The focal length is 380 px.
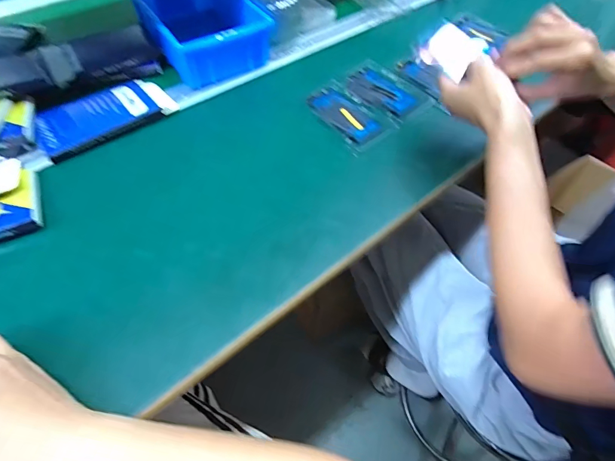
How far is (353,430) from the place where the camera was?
889 mm

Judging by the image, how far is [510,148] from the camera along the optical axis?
34.8 centimetres

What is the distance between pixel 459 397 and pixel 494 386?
5.0 centimetres

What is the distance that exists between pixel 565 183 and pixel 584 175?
2.17 inches

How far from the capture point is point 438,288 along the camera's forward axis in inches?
23.24

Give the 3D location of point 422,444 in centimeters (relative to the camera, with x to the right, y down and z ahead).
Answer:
(26.2, 48.8, 85.0)

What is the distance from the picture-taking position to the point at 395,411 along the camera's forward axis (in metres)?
0.881

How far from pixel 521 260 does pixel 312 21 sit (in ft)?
1.583

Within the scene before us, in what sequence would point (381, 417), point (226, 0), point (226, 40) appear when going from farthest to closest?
1. point (381, 417)
2. point (226, 0)
3. point (226, 40)

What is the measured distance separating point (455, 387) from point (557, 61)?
0.426m

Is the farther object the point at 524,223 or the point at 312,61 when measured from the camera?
the point at 312,61

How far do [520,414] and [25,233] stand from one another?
1.981 ft

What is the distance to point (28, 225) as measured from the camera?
36.7 centimetres

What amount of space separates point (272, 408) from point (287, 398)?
0.042m

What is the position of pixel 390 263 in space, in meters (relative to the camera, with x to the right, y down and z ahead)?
(0.145, 0.058, 0.652)

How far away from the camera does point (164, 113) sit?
18.21 inches

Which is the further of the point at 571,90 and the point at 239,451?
the point at 571,90

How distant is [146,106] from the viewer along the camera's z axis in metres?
0.460

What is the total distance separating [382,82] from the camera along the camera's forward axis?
20.83 inches

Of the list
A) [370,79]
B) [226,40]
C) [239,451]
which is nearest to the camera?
[239,451]

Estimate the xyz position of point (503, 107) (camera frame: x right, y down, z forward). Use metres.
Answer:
(0.188, -0.117, 0.355)

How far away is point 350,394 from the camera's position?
914 mm
